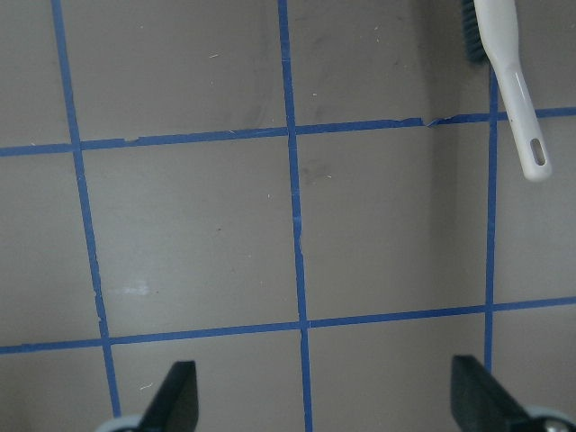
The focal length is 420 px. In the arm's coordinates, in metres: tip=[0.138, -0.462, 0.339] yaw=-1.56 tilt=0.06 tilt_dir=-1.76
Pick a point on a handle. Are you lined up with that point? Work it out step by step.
Handle: pixel (531, 144)
Spot straight below the gripper: (286, 233)
Error right in the image ≈ 0.242 m
Error up in the image ≈ 0.096 m
Image right, in the arm's axes = (cos(yaw), sin(yaw)) = (cos(-1.56), sin(-1.56)) = (0.011, -1.000)
Image up, in the arm's axes = (-sin(yaw), cos(yaw)) = (1.000, 0.011)
Move = error right × image right + error up × image up = 0.242 × (0.011, -1.000) + 0.096 × (1.000, 0.011) = (0.099, -0.241) m
Target = tip + move = (0.138, -0.462) + (0.099, -0.241) = (0.237, -0.703) m
Length of the move = √(0.099² + (-0.241)²) = 0.261 m
Lined up (within 0.02 m)? 0.261 ≥ 0.02, so no
